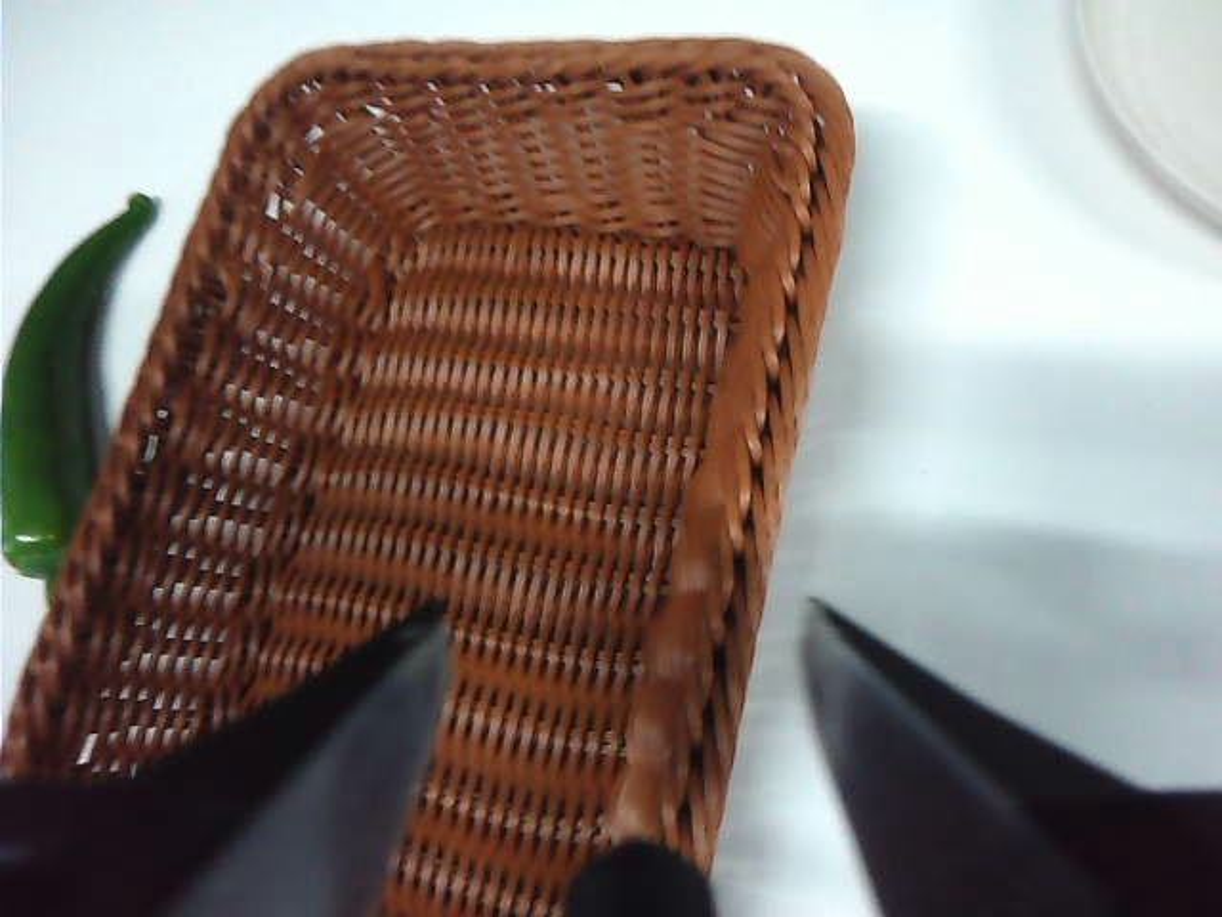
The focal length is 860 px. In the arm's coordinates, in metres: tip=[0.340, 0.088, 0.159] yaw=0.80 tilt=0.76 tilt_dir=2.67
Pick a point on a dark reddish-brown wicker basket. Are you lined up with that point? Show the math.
Dark reddish-brown wicker basket: at (556, 423)
Spot straight below the gripper: (709, 697)
Offset right in the picture: about -0.055 m
Offset up in the picture: about 0.087 m
Picture right, in the arm's axes = (cos(yaw), sin(yaw)) = (cos(0.80), sin(0.80)) = (0.697, 0.717)
Picture up, in the arm's axes = (-sin(yaw), cos(yaw)) = (-0.717, 0.697)
Move = offset right * picture right + offset up * picture up = -0.055 * (0.697, 0.717) + 0.087 * (-0.717, 0.697) = (-0.101, 0.021) m
New position = tip + move = (0.340, 0.088) + (-0.101, 0.021) = (0.239, 0.109) m
Distance to move = sqrt((-0.101)^2 + 0.021^2) = 0.103 m
Lined up (within 0.02 m)? 0.103 >= 0.02, so no
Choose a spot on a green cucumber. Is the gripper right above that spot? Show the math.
Green cucumber: at (48, 423)
Spot straight below the gripper: (709, 697)
Offset right in the picture: about -0.238 m
Offset up in the picture: about 0.097 m
Picture right, in the arm's axes = (cos(yaw), sin(yaw)) = (cos(0.80), sin(0.80)) = (0.697, 0.717)
Picture up, in the arm's axes = (-sin(yaw), cos(yaw)) = (-0.717, 0.697)
Move = offset right * picture right + offset up * picture up = -0.238 * (0.697, 0.717) + 0.097 * (-0.717, 0.697) = (-0.235, -0.103) m
New position = tip + move = (0.340, 0.088) + (-0.235, -0.103) = (0.105, -0.015) m
Distance to move = sqrt((-0.235)^2 + (-0.103)^2) = 0.257 m
Lined up (within 0.02 m)? 0.257 >= 0.02, so no
